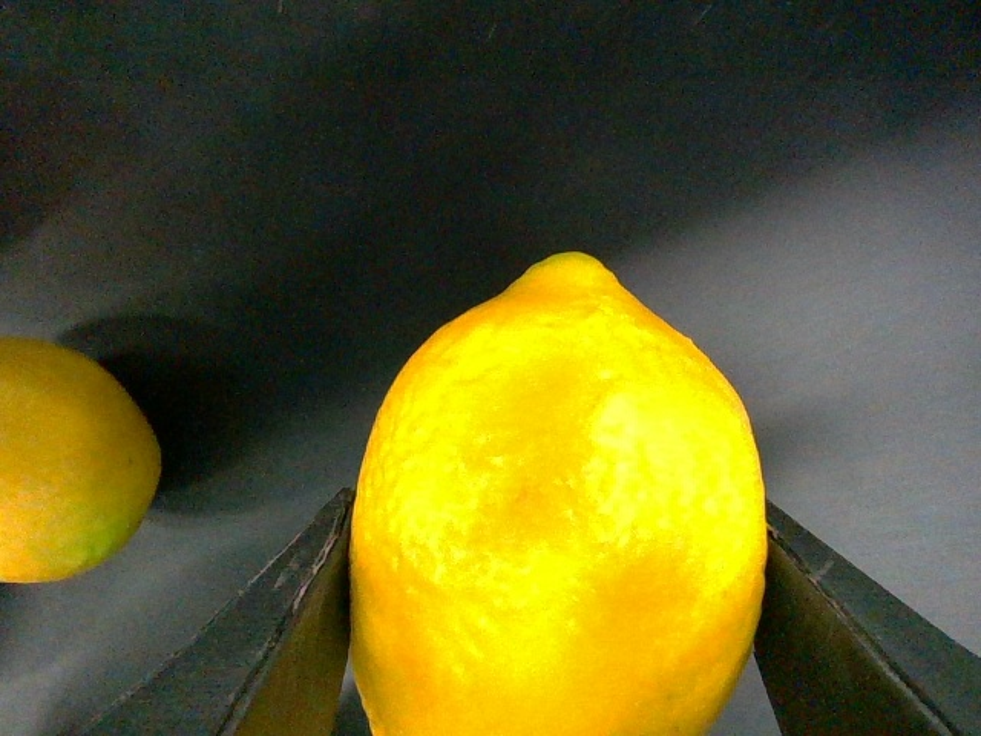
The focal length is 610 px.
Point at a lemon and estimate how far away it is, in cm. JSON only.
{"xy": [560, 529], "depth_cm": 6.8}
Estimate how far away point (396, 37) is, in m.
0.187
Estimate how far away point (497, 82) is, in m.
0.180
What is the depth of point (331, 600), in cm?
8.0
